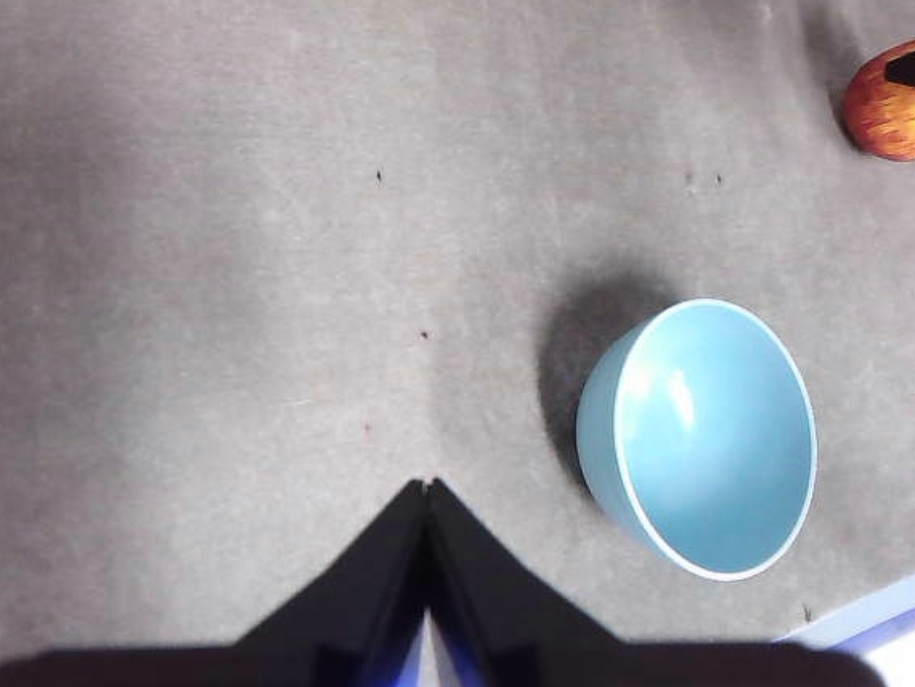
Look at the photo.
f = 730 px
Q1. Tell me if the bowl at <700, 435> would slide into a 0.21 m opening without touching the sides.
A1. yes

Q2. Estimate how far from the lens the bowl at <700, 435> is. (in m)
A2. 0.377

